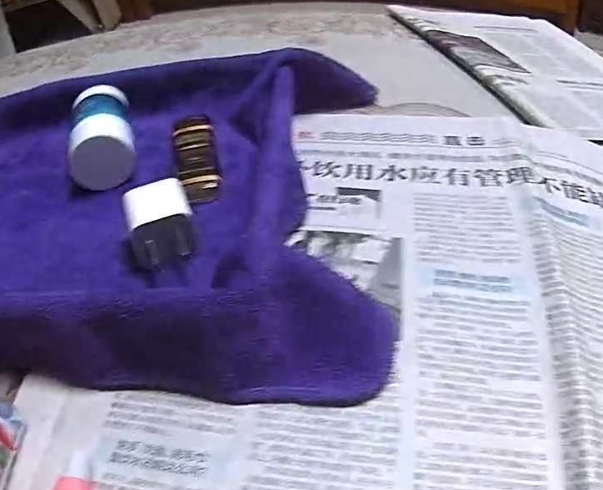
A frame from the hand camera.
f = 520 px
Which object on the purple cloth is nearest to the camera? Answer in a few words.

a white and black plug adapter

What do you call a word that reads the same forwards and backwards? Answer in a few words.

a palindrome

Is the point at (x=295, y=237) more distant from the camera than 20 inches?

Nope

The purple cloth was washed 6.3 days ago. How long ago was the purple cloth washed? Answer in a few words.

6.3 days ago

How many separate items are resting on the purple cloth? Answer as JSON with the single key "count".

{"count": 3}

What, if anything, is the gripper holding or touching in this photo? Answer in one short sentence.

No gripper is visible, and nothing is seen being held.

